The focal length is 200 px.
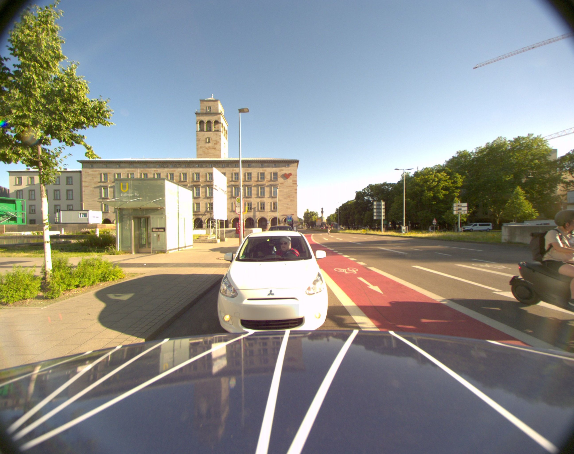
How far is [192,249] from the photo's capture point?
14.3m

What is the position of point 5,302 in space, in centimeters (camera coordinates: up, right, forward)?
(-140, -536, 383)

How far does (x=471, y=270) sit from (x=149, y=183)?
15.2 meters

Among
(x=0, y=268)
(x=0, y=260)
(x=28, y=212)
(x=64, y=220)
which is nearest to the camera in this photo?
(x=0, y=268)

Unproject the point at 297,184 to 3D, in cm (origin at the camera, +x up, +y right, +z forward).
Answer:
(1251, 275, 5611)

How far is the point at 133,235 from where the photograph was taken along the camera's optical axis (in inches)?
450

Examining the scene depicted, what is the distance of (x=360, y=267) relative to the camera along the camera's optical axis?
793 centimetres

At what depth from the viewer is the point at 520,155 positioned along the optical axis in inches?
2079

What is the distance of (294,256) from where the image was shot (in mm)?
4627

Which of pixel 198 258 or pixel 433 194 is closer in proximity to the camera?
pixel 198 258

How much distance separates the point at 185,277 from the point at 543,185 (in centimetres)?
7904

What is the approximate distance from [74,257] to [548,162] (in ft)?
295

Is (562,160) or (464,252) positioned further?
(562,160)

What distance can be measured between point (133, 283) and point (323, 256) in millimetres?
8322

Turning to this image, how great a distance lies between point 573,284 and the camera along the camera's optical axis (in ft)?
9.25

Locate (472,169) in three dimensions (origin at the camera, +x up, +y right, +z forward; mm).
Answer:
(17680, 54645, 59828)

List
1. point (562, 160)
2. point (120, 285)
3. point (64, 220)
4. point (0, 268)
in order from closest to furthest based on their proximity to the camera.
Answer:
point (120, 285), point (0, 268), point (64, 220), point (562, 160)

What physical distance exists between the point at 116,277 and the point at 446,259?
12.5 metres

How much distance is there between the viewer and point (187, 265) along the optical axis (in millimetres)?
8292

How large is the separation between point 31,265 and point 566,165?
89.3 meters

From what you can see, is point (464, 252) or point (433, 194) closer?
point (464, 252)

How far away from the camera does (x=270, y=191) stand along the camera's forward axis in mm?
55940

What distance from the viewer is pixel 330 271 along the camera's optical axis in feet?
24.6
